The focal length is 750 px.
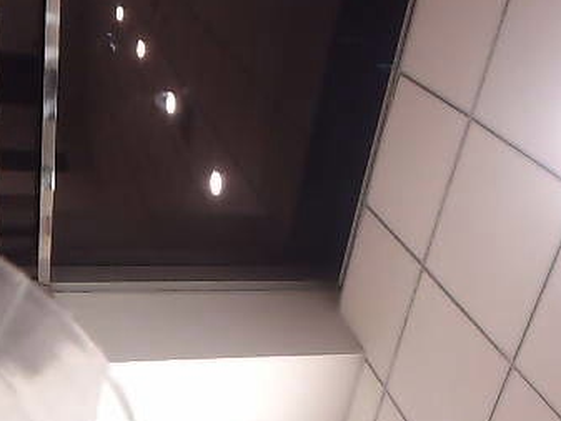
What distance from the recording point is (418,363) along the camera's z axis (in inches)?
109.89

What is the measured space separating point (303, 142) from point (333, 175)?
0.669ft

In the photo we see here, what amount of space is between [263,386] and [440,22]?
1.607 metres

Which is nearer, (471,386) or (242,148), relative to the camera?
(471,386)

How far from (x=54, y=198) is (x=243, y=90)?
949mm

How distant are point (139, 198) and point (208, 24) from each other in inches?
32.32

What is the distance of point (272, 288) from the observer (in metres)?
3.539

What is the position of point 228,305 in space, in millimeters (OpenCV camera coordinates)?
(-234, 431, 3412)

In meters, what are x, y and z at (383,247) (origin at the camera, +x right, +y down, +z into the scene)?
(0.408, 0.147, 3.053)

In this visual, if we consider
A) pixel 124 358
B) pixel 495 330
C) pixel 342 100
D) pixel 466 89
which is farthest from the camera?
pixel 342 100

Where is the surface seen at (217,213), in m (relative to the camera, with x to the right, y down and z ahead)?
(-0.291, 0.015, 3.472)

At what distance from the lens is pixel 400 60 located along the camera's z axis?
9.914 ft

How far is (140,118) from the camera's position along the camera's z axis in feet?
10.426

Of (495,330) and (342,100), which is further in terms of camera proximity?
(342,100)

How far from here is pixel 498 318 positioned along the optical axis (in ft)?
7.902

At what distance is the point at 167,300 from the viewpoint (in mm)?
3402

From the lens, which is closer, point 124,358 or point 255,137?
point 124,358

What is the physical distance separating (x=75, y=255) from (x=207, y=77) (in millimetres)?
1014

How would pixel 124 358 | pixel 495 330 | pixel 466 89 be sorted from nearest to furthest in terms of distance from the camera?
pixel 495 330 → pixel 466 89 → pixel 124 358

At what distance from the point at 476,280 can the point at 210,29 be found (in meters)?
1.444

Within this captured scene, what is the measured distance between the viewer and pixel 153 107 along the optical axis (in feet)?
10.401

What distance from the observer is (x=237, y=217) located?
11.492ft

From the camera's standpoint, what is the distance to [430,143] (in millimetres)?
2806
